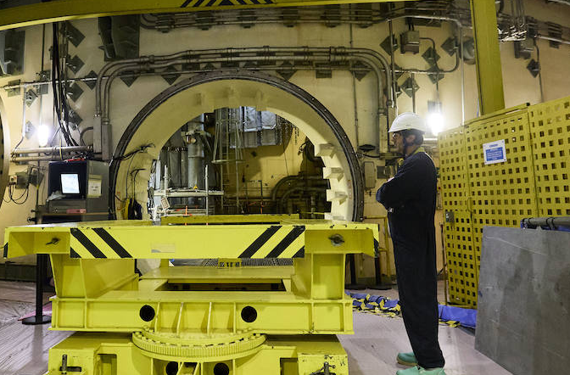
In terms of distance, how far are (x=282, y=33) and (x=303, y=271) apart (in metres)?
4.71

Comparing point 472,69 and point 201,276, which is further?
point 472,69

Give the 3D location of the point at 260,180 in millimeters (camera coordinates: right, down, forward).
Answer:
(-794, -254, 11855)

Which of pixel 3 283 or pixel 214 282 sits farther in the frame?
pixel 3 283

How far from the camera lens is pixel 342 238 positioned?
2459 millimetres

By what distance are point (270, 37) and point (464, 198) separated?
11.8ft

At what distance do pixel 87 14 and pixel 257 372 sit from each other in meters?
5.15

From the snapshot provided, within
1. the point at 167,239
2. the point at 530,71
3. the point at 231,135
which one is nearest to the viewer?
the point at 167,239

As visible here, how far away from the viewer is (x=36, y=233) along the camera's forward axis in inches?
91.9

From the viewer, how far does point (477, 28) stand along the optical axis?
4.74 meters

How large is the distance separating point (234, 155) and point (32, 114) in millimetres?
6152

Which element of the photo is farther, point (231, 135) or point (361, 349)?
point (231, 135)

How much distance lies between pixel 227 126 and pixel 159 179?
260cm

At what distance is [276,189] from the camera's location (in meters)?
11.6

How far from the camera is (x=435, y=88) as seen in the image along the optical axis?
6886 millimetres

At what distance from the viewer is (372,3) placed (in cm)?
666

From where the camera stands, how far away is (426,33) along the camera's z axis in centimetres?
689

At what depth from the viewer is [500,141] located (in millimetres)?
4217

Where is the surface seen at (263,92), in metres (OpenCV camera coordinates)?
(-0.42, -1.56, 6.93)

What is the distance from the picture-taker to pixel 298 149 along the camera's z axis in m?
11.8

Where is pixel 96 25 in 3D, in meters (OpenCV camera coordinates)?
(-3.13, -2.68, 6.50)

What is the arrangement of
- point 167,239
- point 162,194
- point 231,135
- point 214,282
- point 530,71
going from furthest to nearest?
point 231,135, point 530,71, point 162,194, point 214,282, point 167,239

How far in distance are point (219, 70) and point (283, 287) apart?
4.24 metres
